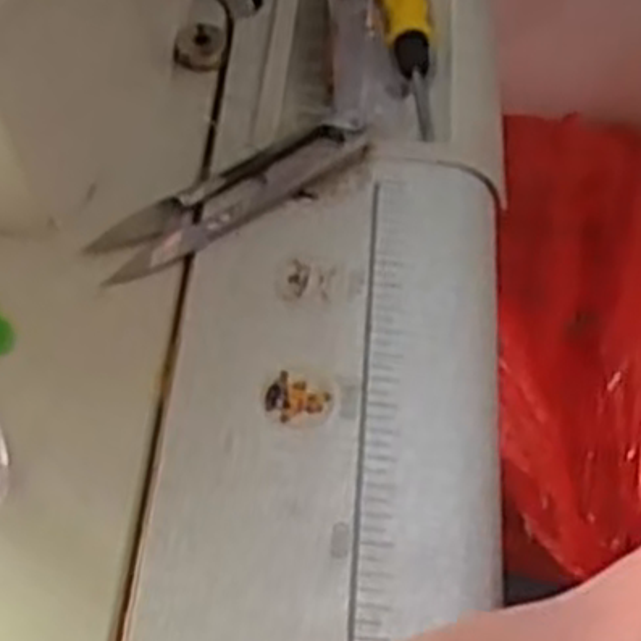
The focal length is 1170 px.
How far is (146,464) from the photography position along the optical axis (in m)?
0.373

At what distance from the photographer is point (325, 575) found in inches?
13.77

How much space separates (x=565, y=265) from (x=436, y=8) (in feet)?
1.765

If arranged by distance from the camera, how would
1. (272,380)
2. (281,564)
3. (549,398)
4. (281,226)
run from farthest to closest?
(549,398) → (281,226) → (272,380) → (281,564)

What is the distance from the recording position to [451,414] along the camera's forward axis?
39.2 centimetres

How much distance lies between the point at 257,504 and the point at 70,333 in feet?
0.313

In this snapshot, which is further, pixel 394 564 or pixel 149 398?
pixel 149 398

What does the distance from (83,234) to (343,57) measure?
14.0cm

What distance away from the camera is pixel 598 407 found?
3.095 feet

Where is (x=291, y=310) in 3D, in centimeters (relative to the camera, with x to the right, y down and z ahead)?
(-1.0, -0.3, 41.1)

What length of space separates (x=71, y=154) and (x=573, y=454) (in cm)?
57.9

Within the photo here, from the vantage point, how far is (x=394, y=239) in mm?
430

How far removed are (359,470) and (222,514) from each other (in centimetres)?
4.6

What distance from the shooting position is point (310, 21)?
0.522m

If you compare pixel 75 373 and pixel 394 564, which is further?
pixel 75 373

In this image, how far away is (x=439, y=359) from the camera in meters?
0.404

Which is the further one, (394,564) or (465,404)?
(465,404)

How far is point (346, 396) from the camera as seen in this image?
389 mm

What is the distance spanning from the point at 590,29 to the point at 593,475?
1.354 feet

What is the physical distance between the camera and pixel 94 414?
38.5 cm

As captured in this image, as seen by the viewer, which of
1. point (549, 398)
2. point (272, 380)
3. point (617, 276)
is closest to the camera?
point (272, 380)

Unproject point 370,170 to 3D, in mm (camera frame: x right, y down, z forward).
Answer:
(19, -57, 450)

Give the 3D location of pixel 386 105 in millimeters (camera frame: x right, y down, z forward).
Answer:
(27, -88, 483)
